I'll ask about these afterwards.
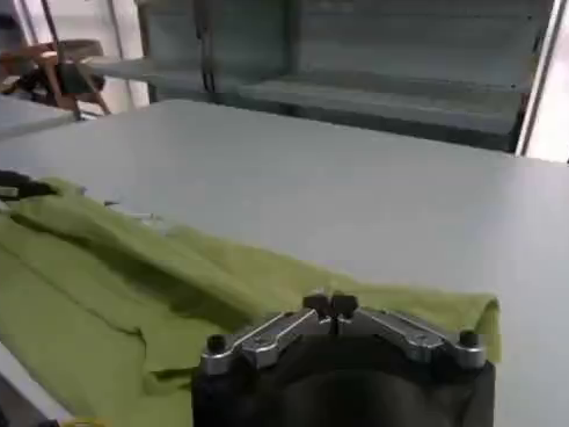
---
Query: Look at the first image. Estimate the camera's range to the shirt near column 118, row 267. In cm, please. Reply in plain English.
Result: It's 34.7 centimeters away.
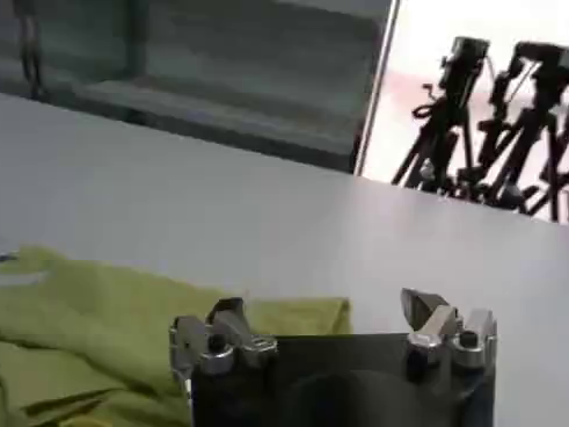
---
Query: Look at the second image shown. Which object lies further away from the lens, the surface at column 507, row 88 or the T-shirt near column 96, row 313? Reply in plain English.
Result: That would be the surface at column 507, row 88.
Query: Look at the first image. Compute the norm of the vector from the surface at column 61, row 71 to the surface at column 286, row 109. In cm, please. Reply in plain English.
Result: roughly 167.6 centimeters
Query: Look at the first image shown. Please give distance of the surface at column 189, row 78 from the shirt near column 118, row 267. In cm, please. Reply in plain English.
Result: Close to 137.3 centimeters.
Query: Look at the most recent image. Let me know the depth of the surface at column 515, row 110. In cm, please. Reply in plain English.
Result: Around 119.4 centimeters.
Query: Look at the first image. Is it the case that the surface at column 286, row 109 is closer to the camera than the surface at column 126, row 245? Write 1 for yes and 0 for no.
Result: 0
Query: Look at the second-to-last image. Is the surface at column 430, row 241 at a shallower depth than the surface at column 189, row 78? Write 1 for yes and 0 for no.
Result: 1
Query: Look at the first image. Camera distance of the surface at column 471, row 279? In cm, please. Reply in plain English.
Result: It's roughly 31.0 centimeters from the lens.
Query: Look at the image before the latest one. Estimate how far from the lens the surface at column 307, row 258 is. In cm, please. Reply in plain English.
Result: 35.1 centimeters from the camera.
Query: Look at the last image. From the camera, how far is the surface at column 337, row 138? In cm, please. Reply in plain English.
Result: That's 111.6 centimeters.
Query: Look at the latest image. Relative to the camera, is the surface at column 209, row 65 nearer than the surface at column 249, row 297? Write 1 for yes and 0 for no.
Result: 0
